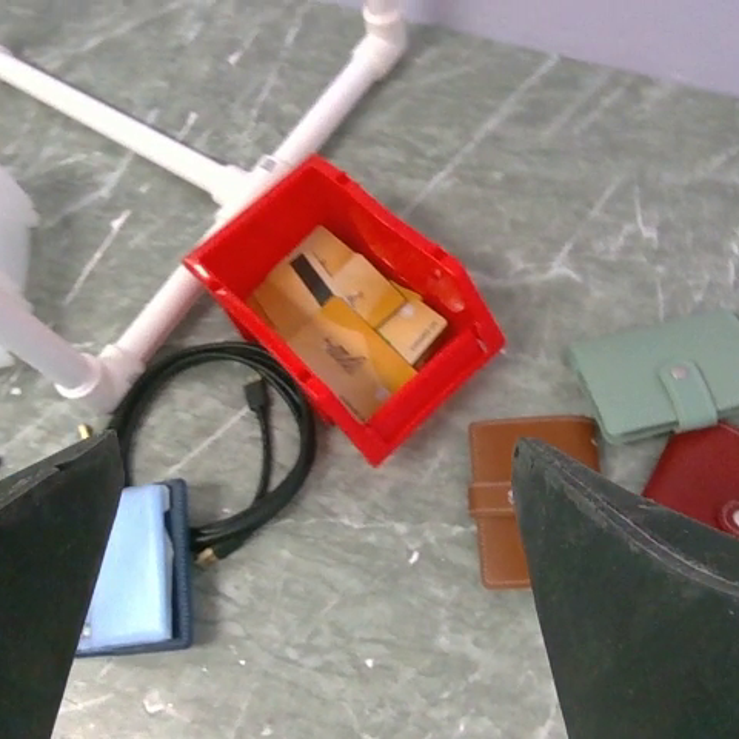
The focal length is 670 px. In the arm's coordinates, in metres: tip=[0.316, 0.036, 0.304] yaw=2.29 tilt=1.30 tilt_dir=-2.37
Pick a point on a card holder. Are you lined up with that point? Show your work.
Card holder: at (673, 376)
Going straight down, the gripper lands at: (413, 592)
Error right in the picture ≈ 0.167 m
Error up in the picture ≈ 0.120 m
Picture right, in the arm's axes = (cos(yaw), sin(yaw)) = (cos(2.29), sin(2.29)) = (-0.659, 0.752)
Picture up, in the arm's axes = (-sin(yaw), cos(yaw)) = (-0.752, -0.659)
Move = error right × picture right + error up × picture up = 0.167 × (-0.659, 0.752) + 0.120 × (-0.752, -0.659) = (-0.200, 0.047) m
Target = tip + move = (0.316, 0.036) + (-0.200, 0.047) = (0.116, 0.083) m
Length of the move = √((-0.200)² + 0.047²) = 0.205 m
Lined up (within 0.02 m)? 0.205 ≥ 0.02, so no
